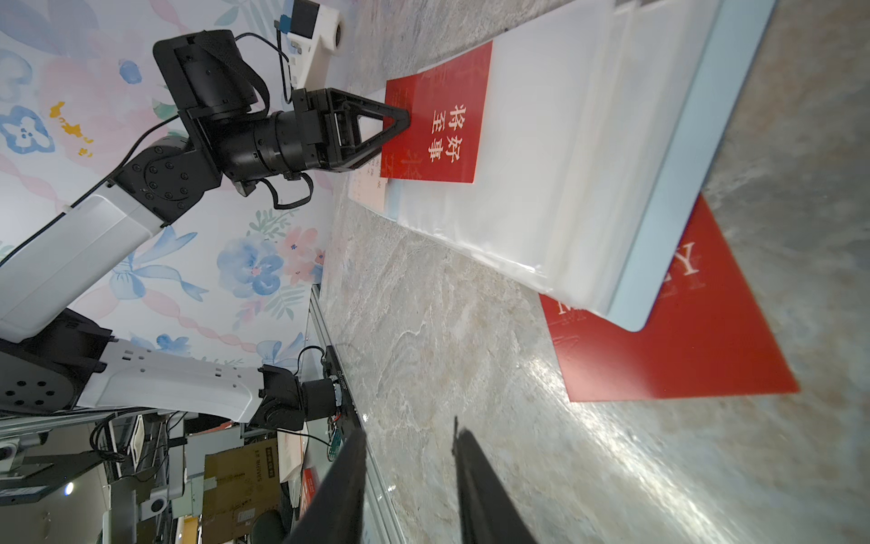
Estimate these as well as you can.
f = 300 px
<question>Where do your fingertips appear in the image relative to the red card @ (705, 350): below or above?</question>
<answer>In the image, the fingertips are below the red card @ (705, 350).</answer>
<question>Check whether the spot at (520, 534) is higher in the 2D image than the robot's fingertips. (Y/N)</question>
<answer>N.</answer>
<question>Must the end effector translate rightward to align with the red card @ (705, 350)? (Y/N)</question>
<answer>Y</answer>
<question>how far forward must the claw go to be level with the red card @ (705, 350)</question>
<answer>43 mm along the approach axis.</answer>
